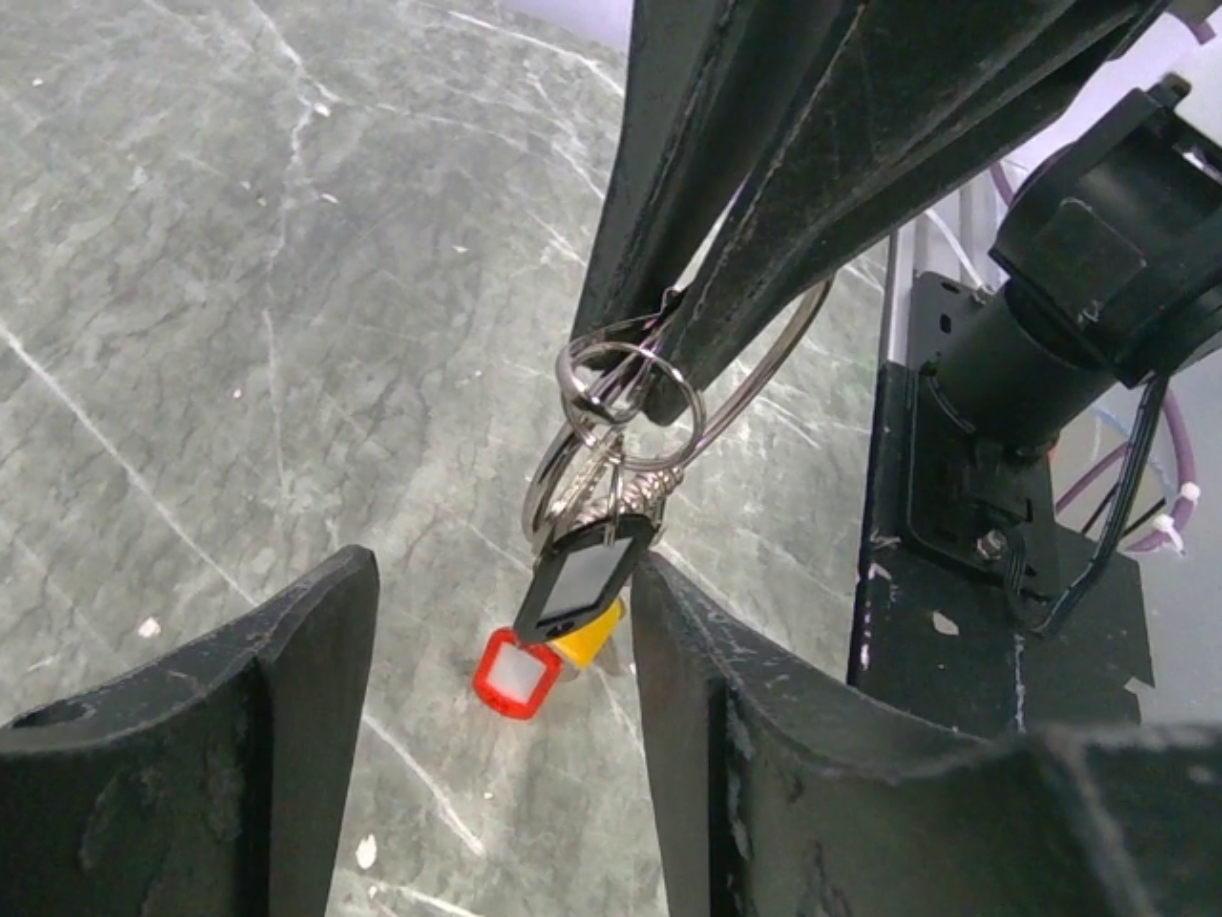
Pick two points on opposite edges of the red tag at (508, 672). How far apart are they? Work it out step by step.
Actual span ~ 2.2 cm
Opposite edges: (482, 660), (548, 691)
Span in the image = sqrt((548 - 482)**2 + (691 - 660)**2) = 73 px
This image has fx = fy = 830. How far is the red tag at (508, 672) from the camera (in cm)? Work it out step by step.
Depth = focal length * actual span / span in the image = 830 * 2.2 / 73 = 25.0 cm
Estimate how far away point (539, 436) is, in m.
0.33
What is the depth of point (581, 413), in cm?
12.7
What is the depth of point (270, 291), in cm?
34.6
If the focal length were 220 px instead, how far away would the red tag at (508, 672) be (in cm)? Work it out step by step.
Depth = focal length * actual span / span in the image = 220 * 2.2 / 73 = 6.6 cm
